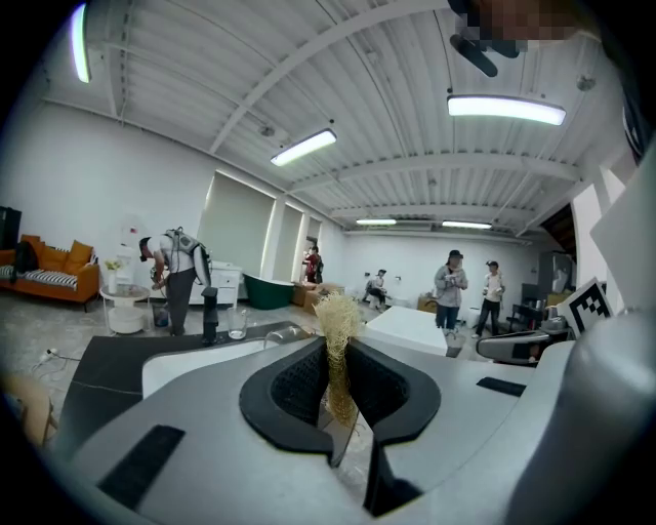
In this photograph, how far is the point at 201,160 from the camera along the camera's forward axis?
1.99 metres

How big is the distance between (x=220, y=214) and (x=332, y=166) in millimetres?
2300

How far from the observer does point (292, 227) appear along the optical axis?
13.181 feet

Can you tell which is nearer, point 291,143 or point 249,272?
point 291,143

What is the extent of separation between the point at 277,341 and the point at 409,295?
4.78m

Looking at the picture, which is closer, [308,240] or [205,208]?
[205,208]

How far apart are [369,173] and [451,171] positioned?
1.40m

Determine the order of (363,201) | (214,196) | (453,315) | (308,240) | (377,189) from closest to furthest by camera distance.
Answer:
(453,315), (214,196), (377,189), (363,201), (308,240)

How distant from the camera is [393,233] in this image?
15.329ft

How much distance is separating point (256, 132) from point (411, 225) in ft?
14.50

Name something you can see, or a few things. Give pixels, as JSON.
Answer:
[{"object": "person", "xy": [173, 269]}]

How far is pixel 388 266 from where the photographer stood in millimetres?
4952

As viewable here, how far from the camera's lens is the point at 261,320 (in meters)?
2.34

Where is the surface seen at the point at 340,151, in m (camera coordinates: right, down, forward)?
(0.123, -1.745, 2.155)

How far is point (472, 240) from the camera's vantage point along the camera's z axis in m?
3.67

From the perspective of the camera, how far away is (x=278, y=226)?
3557 millimetres

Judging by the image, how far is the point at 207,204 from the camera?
231.0 centimetres

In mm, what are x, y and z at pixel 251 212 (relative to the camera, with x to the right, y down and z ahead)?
(-1758, -1065, 3072)
